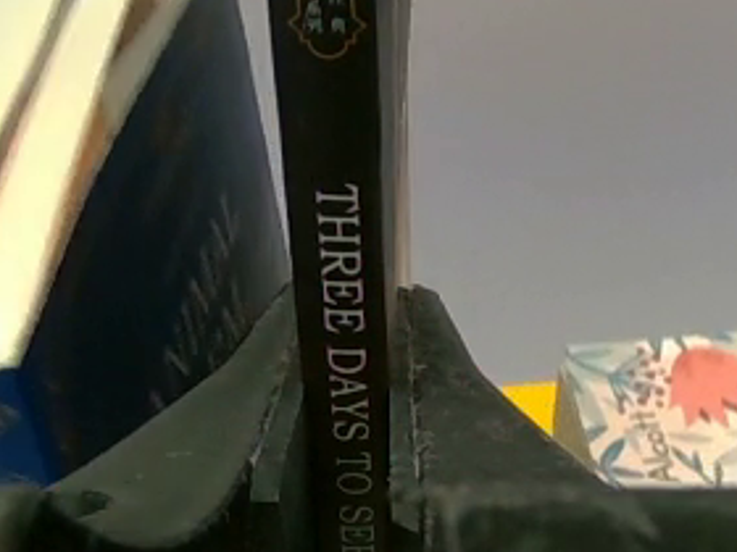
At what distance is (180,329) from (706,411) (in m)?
0.166

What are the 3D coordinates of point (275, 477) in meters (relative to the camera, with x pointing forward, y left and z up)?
(0.084, 0.007, -0.016)

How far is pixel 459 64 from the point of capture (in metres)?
0.526

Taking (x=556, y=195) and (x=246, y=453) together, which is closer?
(x=246, y=453)

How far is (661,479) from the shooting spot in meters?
0.274

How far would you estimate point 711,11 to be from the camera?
1.718ft

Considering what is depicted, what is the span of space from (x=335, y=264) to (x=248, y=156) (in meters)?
0.161

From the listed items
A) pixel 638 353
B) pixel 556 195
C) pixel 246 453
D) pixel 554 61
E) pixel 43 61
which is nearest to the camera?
pixel 246 453

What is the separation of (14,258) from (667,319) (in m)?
0.567

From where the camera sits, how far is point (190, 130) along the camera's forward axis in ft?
0.655

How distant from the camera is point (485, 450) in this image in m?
0.086

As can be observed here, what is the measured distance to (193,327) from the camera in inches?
7.82

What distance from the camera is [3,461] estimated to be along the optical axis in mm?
127

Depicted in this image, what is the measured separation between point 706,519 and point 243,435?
62 millimetres

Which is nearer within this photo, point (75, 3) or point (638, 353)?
point (75, 3)

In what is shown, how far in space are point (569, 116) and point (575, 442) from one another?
29.3cm

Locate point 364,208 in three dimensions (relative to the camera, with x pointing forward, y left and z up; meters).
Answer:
(0.091, 0.000, 0.006)

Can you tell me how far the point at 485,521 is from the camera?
34 millimetres

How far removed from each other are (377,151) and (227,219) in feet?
0.471

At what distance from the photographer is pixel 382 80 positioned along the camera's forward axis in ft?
0.277

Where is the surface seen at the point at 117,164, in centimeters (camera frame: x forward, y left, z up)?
(15.8, 3.8, 1.7)

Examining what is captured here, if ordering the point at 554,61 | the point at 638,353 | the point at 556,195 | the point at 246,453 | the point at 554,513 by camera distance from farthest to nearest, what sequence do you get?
the point at 556,195
the point at 554,61
the point at 638,353
the point at 246,453
the point at 554,513

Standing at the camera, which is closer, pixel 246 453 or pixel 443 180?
pixel 246 453
